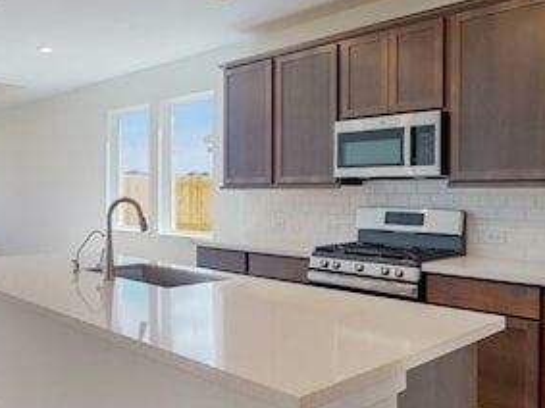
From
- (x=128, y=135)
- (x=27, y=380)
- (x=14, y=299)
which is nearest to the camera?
(x=14, y=299)

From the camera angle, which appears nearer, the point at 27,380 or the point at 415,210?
the point at 27,380

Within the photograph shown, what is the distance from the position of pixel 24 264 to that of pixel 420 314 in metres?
1.89

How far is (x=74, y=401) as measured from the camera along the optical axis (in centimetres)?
231

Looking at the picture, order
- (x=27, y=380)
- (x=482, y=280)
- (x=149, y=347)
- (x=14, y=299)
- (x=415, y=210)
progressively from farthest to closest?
(x=415, y=210)
(x=482, y=280)
(x=27, y=380)
(x=14, y=299)
(x=149, y=347)

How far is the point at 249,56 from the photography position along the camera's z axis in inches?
181

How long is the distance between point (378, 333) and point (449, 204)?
234 centimetres

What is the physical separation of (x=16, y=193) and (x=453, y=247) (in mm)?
6452

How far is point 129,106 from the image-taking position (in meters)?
6.03

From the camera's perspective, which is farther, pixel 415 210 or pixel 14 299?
pixel 415 210

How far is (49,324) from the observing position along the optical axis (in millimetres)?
2447

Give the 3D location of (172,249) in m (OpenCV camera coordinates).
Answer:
(-1.02, 0.45, 5.65)

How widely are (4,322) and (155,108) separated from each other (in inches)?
132

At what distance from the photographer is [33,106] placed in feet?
25.0

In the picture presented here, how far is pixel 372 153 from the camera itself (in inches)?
146

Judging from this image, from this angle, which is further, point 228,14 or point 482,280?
point 228,14

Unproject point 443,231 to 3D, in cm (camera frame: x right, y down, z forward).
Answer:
(100, 17, 377)

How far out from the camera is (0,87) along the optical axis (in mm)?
7106

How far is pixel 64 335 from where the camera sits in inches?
92.7

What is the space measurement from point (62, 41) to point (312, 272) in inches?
113

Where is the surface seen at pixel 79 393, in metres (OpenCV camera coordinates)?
(-0.80, 0.79, 2.27)

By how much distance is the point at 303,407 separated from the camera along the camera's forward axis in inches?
43.5

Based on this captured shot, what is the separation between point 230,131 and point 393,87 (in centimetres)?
141
